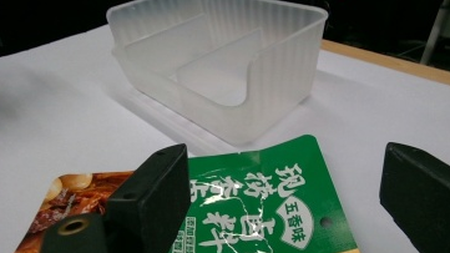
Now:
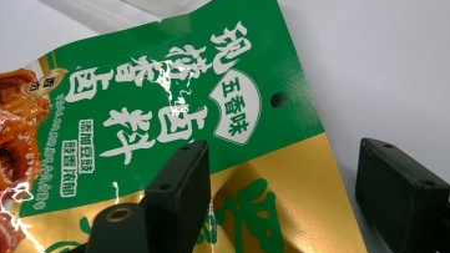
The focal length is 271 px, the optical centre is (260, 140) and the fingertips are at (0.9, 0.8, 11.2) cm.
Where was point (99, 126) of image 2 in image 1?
[199, 223]
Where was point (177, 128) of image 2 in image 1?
[253, 232]
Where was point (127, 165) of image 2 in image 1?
out of view
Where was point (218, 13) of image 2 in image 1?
[280, 154]
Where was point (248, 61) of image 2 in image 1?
[303, 192]
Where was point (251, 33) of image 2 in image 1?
[304, 173]
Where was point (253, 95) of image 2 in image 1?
[308, 216]
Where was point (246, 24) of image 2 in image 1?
[301, 166]
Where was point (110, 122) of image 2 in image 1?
[207, 221]
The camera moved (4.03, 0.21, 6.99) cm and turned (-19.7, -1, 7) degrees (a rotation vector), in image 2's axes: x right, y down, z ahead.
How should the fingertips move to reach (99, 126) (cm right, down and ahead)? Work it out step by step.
Same point in image 1: (199, 223)
Lens distortion: small
With the camera's turn undone = (199, 223) rotated by (19.7, 1, -7) degrees = (211, 134)
Disparity in x = 211 - 99 = 112 px
Pixels from centre = 211 - 260 = -49 px
Depth = (focal length · move right - pixels from centre · move ahead) / disparity = (271 · 4.03 - (-49) · 6.99) / 112 = (1092.13 - (-342.51)) / 112 = 1434.64 / 112 = 12.8 cm
Right of the camera = (x - centre x) · depth / focal length = (99 - 260) · 12.8 / 271 = -7.6 cm
Down from the camera = (y - centre y) · depth / focal length = (126 - 140) · 12.8 / 271 = -0.7 cm
From the fingertips = (right, down, depth) - fingertips = (-7.6, -0.7, 12.8) - (0.9, 0.8, 11.2) = (-8.5, -1.5, 1.6) cm
Would the fingertips close on that exact spot? no
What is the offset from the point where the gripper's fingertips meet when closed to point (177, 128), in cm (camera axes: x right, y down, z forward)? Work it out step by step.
Same point in image 1: (253, 232)
Lens distortion: small
With the camera's turn undone = (253, 232) rotated by (19.7, 1, -7) degrees = (263, 136)
Disparity in x = 263 - 177 = 86 px
Pixels from centre = 263 - 260 = 3 px
Depth = (focal length · move right - pixels from centre · move ahead) / disparity = (271 · 4.03 - 3 · 6.99) / 86 = (1092.13 - 20.97) / 86 = 1071.16 / 86 = 12.5 cm
Right of the camera = (x - centre x) · depth / focal length = (177 - 260) · 12.5 / 271 = -3.8 cm
Down from the camera = (y - centre y) · depth / focal length = (128 - 140) · 12.5 / 271 = -0.6 cm
From the fingertips = (right, down, depth) - fingertips = (-3.8, -0.6, 12.5) - (0.9, 0.8, 11.2) = (-4.7, -1.4, 1.3) cm
Would the fingertips close on that exact spot? no
